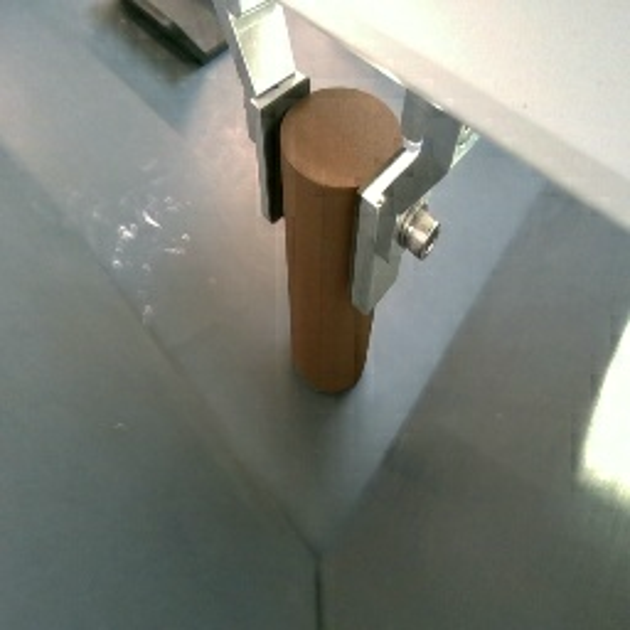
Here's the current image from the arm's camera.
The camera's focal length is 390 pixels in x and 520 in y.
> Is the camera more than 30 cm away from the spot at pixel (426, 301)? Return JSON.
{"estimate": false}
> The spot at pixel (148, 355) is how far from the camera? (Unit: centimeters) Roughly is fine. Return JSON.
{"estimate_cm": 18}
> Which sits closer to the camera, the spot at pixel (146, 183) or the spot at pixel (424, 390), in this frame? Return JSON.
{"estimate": "spot at pixel (424, 390)"}
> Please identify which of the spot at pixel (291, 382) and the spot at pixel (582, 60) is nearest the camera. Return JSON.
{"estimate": "spot at pixel (582, 60)"}
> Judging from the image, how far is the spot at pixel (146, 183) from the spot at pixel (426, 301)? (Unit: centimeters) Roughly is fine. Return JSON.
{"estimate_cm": 19}
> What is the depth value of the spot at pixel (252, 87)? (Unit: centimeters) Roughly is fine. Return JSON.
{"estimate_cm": 12}
